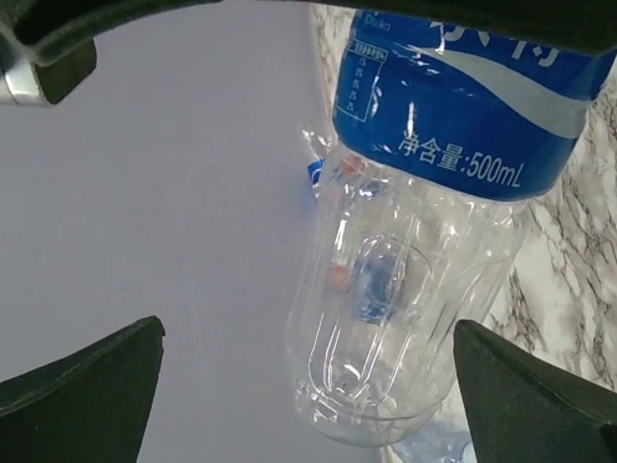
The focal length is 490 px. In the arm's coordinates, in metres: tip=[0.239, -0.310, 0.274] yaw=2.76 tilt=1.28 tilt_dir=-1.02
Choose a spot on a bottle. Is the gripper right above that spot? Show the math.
Bottle: at (459, 121)
Spot straight below the gripper: right of the picture
Gap right in the picture ≈ 0.035 m (measured in the arm's xy plane; from this camera angle, the point appears left of the landing spot)
Gap up in the picture ≈ 0.061 m
Picture right, in the arm's axes = (cos(yaw), sin(yaw)) = (cos(2.76), sin(2.76)) = (-0.928, 0.372)
Picture up, in the arm's axes = (-sin(yaw), cos(yaw)) = (-0.372, -0.928)
Move = gap right × picture right + gap up × picture up = 0.035 × (-0.928, 0.372) + 0.061 × (-0.372, -0.928) = (-0.055, -0.044) m
Goal = tip + move = (0.239, -0.310) + (-0.055, -0.044) = (0.184, -0.354) m
Distance to move = √((-0.055)² + (-0.044)²) = 0.070 m
Lined up (within 0.02 m)? 0.070 ≥ 0.02, so no
